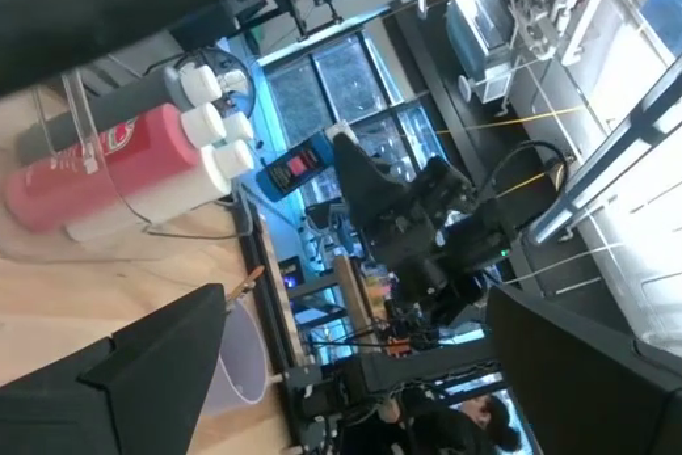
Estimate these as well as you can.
- Can you tell how far the white cap near column 202, row 126 is from the camera? Tell me briefly.
- 294 mm, roughly.
- How long is the bottle near column 63, row 188 in actual size? Tell me briefly.
- About 169 mm, I think.
- how wide would u say the white cap near column 202, row 126 is
Tell me briefly.
- roughly 28 mm
- How far is the white cap near column 202, row 126 from the bottle near column 63, row 188? Tell me briefly.
- Roughly 110 mm.
- Estimate how far from the lens the bottle near column 63, row 188 is. Tell me briefly.
- Looks like 301 mm.
- Hey, how wide's the bottle near column 63, row 188? Tell me briefly.
- roughly 46 mm
